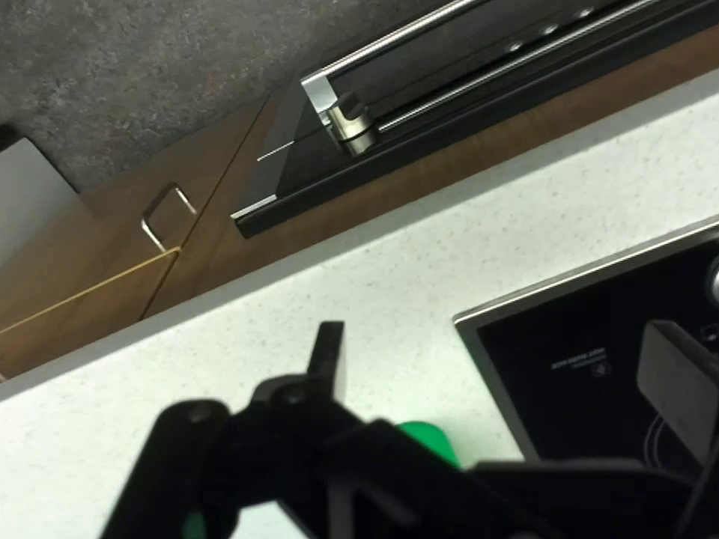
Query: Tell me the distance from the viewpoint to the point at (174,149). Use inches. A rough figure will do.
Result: Roughly 42 in.
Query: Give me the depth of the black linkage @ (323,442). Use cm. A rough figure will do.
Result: I'd estimate 10 cm.
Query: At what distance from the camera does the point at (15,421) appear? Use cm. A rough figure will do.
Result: It's 39 cm away.
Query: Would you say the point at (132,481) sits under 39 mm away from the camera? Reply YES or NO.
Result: NO
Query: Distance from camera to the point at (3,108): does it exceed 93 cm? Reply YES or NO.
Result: YES
